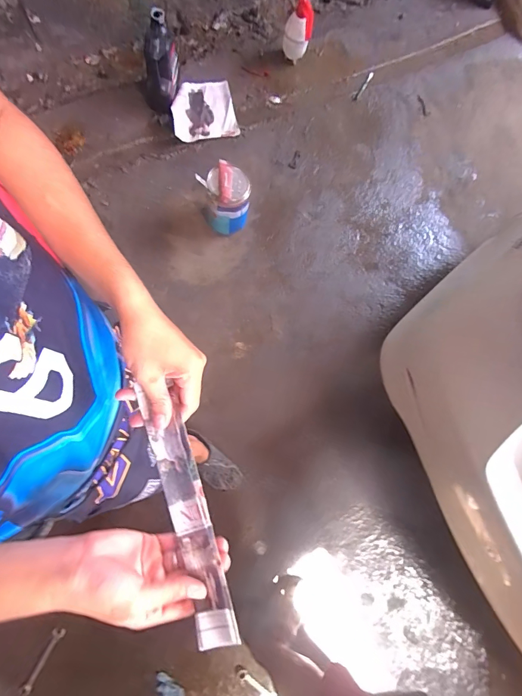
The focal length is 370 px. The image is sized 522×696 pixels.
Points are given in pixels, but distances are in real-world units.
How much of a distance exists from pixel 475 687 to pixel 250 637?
804 millimetres

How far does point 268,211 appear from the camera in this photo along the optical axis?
4.836 feet

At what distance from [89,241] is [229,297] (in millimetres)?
1081

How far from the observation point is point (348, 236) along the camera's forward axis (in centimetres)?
152.4

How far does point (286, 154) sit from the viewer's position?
1585mm

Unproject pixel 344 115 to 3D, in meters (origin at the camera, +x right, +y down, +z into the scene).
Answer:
(0.366, -1.024, 1.608)

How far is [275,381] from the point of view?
1399 millimetres

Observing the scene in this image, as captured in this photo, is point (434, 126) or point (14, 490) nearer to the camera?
point (14, 490)

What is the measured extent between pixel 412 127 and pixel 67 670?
239.9 centimetres

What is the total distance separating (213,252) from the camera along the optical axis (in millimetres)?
1428

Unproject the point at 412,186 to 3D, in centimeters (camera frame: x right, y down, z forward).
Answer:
(64.7, -69.3, 156.7)

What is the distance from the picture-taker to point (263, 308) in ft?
4.723

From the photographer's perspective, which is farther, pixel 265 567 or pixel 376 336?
pixel 376 336

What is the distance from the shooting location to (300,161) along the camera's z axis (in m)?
1.572

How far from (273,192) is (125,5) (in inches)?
36.60

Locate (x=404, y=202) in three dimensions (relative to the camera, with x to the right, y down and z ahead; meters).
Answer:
(0.616, -0.621, 1.564)

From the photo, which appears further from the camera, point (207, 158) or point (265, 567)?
point (207, 158)

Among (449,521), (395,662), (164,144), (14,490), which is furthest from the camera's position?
(164,144)

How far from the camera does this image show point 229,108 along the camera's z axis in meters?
1.563

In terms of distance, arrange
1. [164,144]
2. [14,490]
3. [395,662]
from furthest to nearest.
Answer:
1. [164,144]
2. [395,662]
3. [14,490]

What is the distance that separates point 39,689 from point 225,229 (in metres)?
1.627

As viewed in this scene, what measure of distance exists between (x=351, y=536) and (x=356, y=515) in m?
0.077

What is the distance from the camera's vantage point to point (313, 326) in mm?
1430
